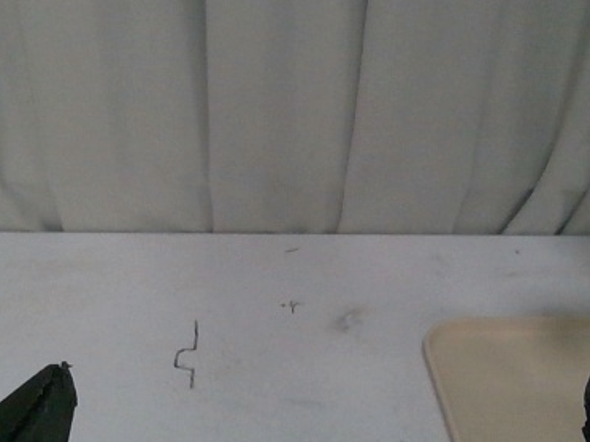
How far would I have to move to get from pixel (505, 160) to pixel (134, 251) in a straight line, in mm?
345mm
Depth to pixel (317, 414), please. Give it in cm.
42.2cm
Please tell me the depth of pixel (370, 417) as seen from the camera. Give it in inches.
16.6in
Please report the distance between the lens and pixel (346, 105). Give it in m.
0.520m
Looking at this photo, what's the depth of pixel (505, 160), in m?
0.571m
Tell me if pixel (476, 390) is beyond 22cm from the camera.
Yes
